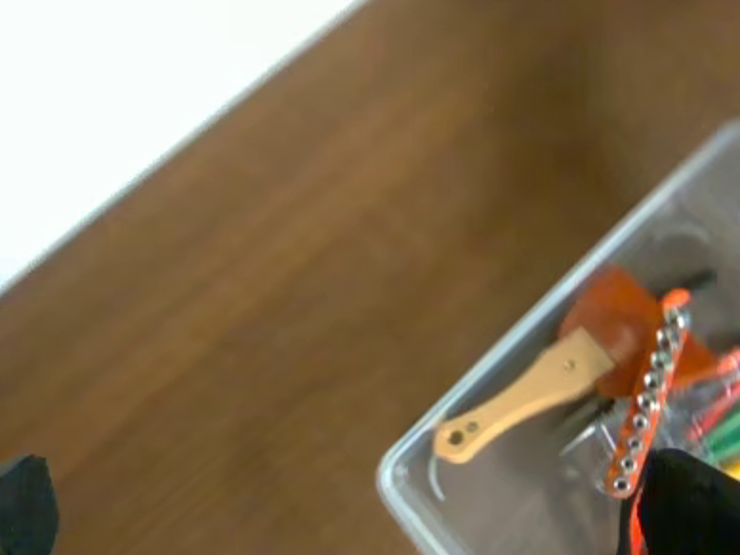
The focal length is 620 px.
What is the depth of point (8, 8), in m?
0.33
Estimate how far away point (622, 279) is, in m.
0.43
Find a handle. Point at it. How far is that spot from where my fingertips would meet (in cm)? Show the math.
Where the fingertips would meet: at (346, 485), depth ≈ 9.5 cm
Handle: at (569, 367), depth ≈ 40.5 cm
Forward = object depth − fingertip depth = 40.5 − 9.5 = 31.0 cm
Right of the fingertips ≈ 14.3 cm
Down from the fingertips ≈ 3.2 cm
Total distance = √(forward² + right² + down²) = √(31.0² + 14.3² + 3.2²) = 34.3 cm
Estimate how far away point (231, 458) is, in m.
0.44
